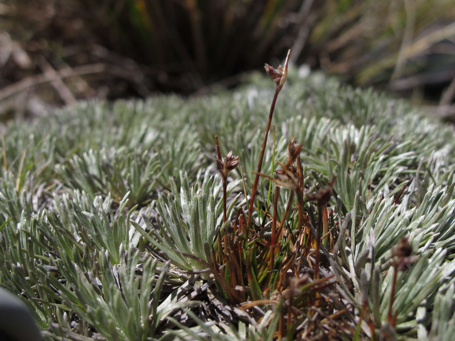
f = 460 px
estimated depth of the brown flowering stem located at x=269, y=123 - 11.8cm
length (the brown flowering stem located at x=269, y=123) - 4.8cm
